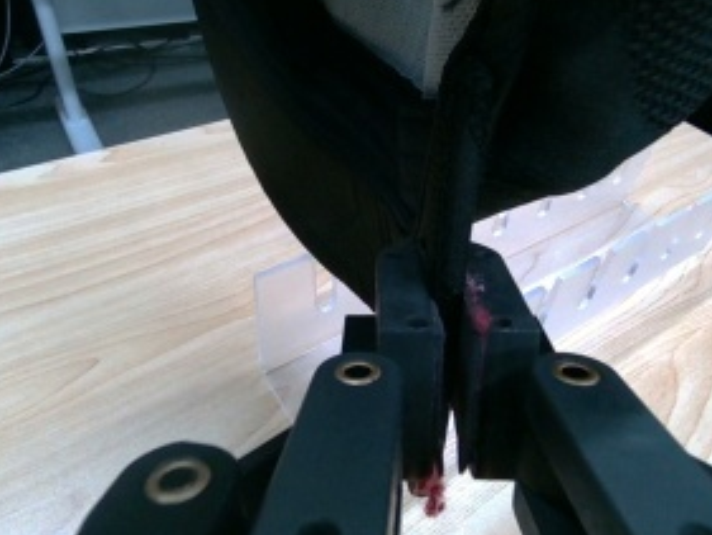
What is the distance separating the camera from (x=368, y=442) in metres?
0.060

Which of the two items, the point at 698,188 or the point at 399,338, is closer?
the point at 399,338

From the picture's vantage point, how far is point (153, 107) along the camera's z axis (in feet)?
5.343

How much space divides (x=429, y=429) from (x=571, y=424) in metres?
0.025

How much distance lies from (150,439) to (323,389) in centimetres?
20.3

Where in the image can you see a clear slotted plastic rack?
[604,267]

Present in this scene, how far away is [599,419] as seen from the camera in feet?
0.206

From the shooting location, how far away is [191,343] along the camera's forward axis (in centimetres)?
28.0

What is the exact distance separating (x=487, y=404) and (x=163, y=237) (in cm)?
28.9

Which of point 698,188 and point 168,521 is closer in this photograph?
point 168,521

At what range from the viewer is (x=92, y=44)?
5.749 ft

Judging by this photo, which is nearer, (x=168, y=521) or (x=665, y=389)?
(x=168, y=521)

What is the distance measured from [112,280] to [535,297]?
222 millimetres

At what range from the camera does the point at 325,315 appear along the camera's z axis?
26.7 centimetres

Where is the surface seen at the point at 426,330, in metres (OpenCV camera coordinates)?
(0.010, 0.009, 0.079)

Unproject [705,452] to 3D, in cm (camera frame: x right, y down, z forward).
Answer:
(16.8, 8.9, 25.7)

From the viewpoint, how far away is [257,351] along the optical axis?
25.7 cm

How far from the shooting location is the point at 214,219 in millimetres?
348

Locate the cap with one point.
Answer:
[350, 105]
